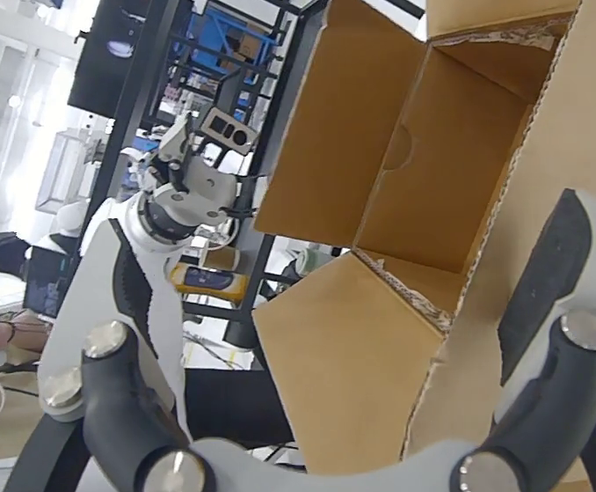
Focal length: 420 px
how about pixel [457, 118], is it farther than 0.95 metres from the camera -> No.
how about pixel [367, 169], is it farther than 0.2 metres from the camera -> Yes.
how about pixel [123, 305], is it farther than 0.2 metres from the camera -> No.
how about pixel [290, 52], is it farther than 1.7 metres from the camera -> No.
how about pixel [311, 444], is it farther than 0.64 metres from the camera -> No.
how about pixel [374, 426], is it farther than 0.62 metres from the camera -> No.
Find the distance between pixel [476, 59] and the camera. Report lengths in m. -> Approximately 0.378 metres.
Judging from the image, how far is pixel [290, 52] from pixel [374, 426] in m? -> Approximately 1.013 metres.
